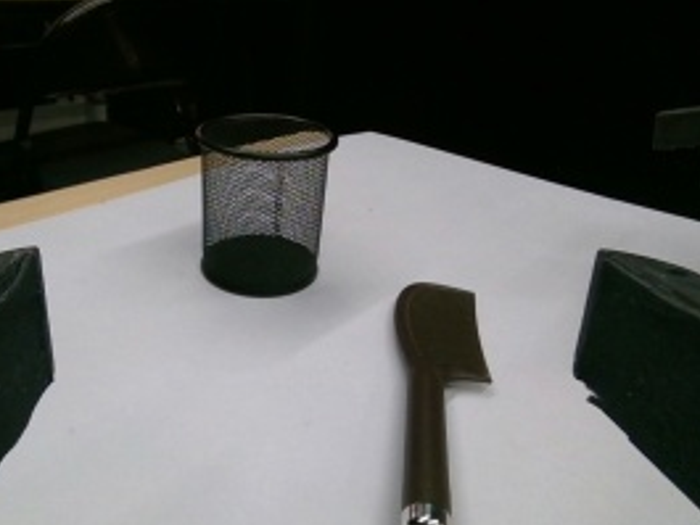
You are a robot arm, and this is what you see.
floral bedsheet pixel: can't see any floral bedsheet
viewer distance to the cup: 34.4 centimeters
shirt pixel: not in the image
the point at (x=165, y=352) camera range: 31.2 centimeters
